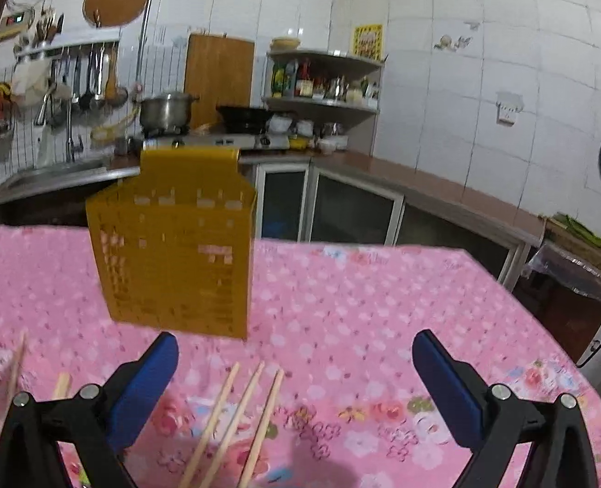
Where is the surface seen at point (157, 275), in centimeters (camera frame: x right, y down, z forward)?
(-12.6, 2.8, 22.7)

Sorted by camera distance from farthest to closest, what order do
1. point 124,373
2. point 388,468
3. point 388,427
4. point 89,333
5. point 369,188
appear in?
1. point 369,188
2. point 89,333
3. point 388,427
4. point 388,468
5. point 124,373

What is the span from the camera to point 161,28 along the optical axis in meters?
1.077

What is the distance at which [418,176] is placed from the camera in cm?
130.4

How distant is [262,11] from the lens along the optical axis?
1374 millimetres

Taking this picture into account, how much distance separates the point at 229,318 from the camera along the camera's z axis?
0.250 metres

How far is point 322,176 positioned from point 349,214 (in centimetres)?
23.5

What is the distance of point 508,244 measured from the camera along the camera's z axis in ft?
2.429

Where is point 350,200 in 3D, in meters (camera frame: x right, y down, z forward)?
(0.228, -0.201, 1.277)

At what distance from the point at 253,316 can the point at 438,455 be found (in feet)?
0.743

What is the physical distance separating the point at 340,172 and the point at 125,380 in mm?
1275

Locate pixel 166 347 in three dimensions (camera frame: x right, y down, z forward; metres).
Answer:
(-0.050, 0.039, 0.093)

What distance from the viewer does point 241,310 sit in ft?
0.809

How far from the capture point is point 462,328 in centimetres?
30.5

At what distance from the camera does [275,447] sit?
0.163m

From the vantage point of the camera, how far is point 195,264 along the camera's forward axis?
22.5cm

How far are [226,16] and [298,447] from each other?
6.331 feet

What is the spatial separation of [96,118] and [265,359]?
1507 millimetres

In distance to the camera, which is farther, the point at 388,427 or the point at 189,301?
the point at 189,301

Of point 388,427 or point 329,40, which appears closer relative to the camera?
point 388,427

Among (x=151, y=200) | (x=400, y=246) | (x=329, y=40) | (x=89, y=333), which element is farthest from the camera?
(x=329, y=40)

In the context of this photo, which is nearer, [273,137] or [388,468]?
[388,468]

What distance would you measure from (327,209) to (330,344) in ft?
3.889
